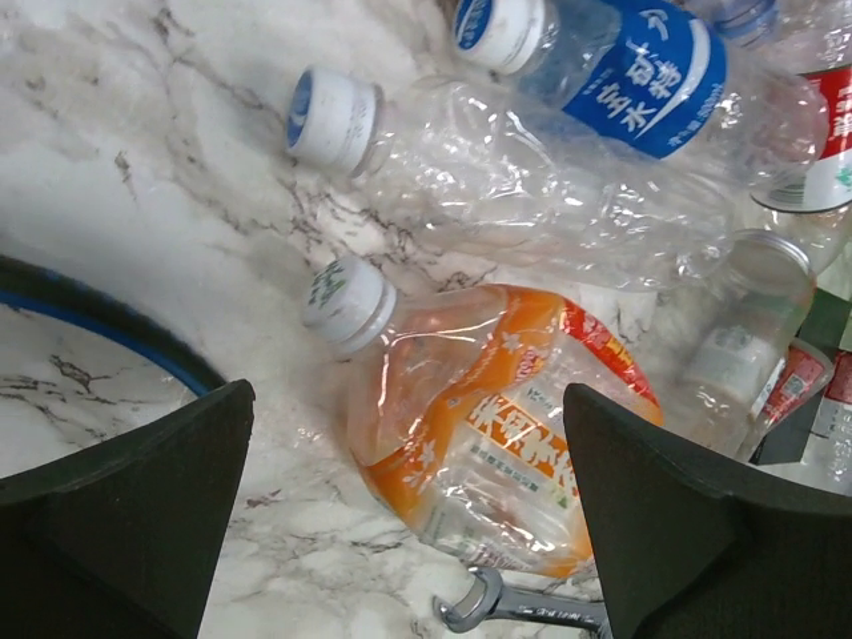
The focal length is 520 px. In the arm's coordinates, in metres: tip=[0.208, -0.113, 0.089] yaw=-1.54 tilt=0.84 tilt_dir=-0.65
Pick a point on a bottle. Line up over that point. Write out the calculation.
Bottle: at (483, 172)
Spot straight below the gripper: (303, 332)
Error right in the image: about 0.054 m
Error up in the image: about 0.061 m
Image right, in the arm's axes = (cos(yaw), sin(yaw)) = (cos(-1.54), sin(-1.54)) = (0.031, -1.000)
Image up, in the arm's axes = (-sin(yaw), cos(yaw)) = (1.000, 0.031)
Move = error right * image right + error up * image up = 0.054 * (0.031, -1.000) + 0.061 * (1.000, 0.031) = (0.063, -0.052) m
New position = tip + move = (0.208, -0.113) + (0.063, -0.052) = (0.271, -0.165) m
Length of the move = sqrt(0.063^2 + (-0.052)^2) = 0.082 m
Lined up before moving (within 0.02 m)? 0.082 >= 0.02, so no
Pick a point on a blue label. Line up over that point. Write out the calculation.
Blue label: at (652, 92)
Spot straight below the gripper: (303, 332)
Error right in the image: about 0.132 m
Error up in the image: about 0.094 m
Image right, in the arm's axes = (cos(yaw), sin(yaw)) = (cos(-1.54), sin(-1.54)) = (0.031, -1.000)
Image up, in the arm's axes = (-sin(yaw), cos(yaw)) = (1.000, 0.031)
Move = error right * image right + error up * image up = 0.132 * (0.031, -1.000) + 0.094 * (1.000, 0.031) = (0.098, -0.129) m
New position = tip + move = (0.208, -0.113) + (0.098, -0.129) = (0.306, -0.242) m
Length of the move = sqrt(0.098^2 + (-0.129)^2) = 0.162 m
Lined up before moving (within 0.02 m)? 0.162 >= 0.02, so no
